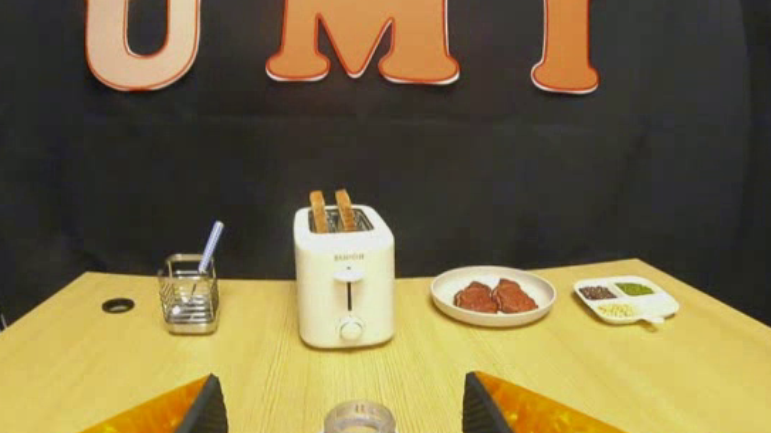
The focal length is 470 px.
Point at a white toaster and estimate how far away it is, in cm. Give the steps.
Pixel: (342, 260)
Edges: (297, 279), (393, 274)
Apparent size = √((393 − 297)² + (279 − 274)²) = 96 px
Actual size ≈ 11.5 cm
Distance = focal length × actual size / apparent size = 470 × 11.5 / 96 = 56.3 cm
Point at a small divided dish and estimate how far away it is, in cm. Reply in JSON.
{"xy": [626, 300], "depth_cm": 60.5}
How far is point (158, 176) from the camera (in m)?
0.817
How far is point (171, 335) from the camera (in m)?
0.558
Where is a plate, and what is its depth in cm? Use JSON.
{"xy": [487, 274], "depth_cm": 73.5}
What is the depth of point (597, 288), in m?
0.661
